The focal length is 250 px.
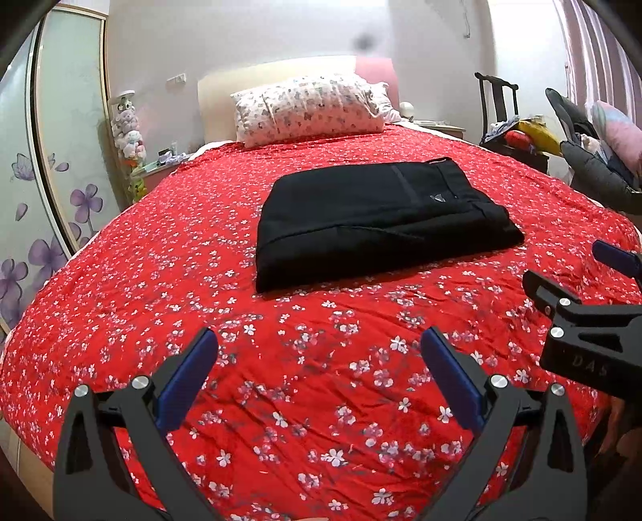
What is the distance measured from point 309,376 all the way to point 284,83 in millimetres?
1346

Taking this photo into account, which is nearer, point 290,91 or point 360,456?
point 360,456

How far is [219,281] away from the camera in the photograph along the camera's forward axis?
0.25 m

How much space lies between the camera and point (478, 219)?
0.730 feet

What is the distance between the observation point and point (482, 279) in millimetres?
179

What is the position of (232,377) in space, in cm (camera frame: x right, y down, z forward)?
(-5.5, 7.2, 13.5)

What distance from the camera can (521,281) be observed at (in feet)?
0.56

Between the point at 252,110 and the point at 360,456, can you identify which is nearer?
the point at 360,456

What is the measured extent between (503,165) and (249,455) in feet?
2.73

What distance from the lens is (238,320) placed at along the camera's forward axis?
6.94 inches

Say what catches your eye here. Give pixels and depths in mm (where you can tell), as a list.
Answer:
- patterned pillow [309,108]: 981 mm
- floral wardrobe door [52,180]
- red floral bedspread [281,361]: 144 mm
- dark chair [496,100]: 1231 mm

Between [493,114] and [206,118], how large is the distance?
2.20 metres

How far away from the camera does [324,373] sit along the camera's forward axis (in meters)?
0.14

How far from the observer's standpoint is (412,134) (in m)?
1.05

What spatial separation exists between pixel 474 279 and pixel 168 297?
0.987ft

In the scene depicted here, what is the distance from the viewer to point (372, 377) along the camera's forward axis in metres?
0.13

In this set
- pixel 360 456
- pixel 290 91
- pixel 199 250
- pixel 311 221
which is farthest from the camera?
pixel 290 91

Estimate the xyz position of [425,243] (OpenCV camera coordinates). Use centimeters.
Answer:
(9.9, -1.8, 21.6)
